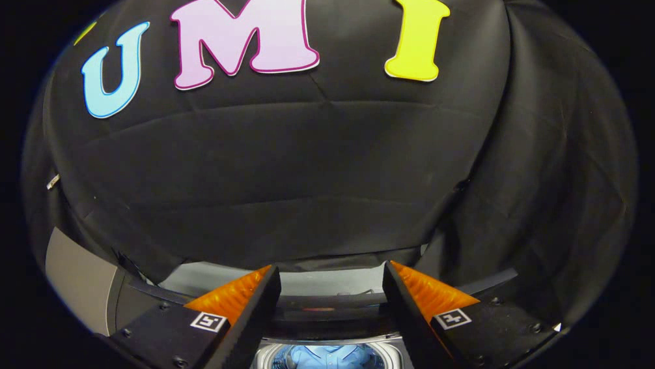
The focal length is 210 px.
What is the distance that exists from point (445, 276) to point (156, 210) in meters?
1.22

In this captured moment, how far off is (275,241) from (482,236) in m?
0.76

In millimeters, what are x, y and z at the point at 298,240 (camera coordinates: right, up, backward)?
(-107, -237, -755)

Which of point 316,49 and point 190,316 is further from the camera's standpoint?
point 316,49

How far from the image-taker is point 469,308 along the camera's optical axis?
0.07 metres

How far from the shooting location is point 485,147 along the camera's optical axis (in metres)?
0.56

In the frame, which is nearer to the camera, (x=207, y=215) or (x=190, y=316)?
(x=190, y=316)

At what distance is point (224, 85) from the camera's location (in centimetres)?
39.5

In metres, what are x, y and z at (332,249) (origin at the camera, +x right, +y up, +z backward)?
(0.018, -0.295, -0.812)

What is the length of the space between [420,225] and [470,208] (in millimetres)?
218

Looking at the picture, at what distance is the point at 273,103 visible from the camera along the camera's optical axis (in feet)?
1.46

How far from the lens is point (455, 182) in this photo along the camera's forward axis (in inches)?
26.22

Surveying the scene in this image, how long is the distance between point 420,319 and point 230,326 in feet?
0.29

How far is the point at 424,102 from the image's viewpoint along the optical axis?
18.76 inches

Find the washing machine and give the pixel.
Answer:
[328,333]

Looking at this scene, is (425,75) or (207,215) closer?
(425,75)

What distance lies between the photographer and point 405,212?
28.59 inches

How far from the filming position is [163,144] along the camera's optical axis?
457 mm
